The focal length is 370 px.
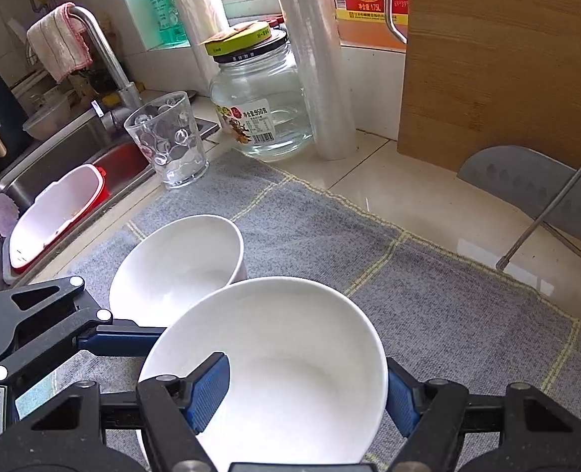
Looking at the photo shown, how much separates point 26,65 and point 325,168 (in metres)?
1.43

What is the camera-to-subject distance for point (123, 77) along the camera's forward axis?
58.0 cm

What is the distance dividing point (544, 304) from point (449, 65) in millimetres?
180

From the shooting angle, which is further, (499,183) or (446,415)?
(499,183)

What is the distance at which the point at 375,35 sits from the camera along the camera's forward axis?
1.087ft

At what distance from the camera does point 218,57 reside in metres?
0.36

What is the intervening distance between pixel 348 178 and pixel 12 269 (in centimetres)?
50.6

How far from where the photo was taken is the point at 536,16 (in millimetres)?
165

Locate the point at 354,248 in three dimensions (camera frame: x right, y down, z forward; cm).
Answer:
(5.0, 0.9, 29.3)

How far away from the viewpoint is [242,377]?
16.3 cm

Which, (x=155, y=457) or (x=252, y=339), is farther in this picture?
(x=252, y=339)

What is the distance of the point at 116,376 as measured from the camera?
0.26 metres

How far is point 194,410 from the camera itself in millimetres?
96

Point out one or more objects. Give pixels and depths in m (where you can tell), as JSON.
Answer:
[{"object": "glass jar", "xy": [260, 98]}, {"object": "film roll", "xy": [315, 42]}, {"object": "glass tumbler", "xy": [167, 138]}, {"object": "wire stand", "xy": [577, 176]}, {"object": "small white bowl", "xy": [175, 265], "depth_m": 0.300}, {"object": "grey towel", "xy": [456, 312], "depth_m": 0.232}]

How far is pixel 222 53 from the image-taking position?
352 mm

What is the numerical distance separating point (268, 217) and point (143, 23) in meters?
0.62

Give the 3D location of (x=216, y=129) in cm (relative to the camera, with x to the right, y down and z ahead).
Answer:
(-10.8, -15.9, 52.9)

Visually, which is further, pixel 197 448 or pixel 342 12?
pixel 342 12
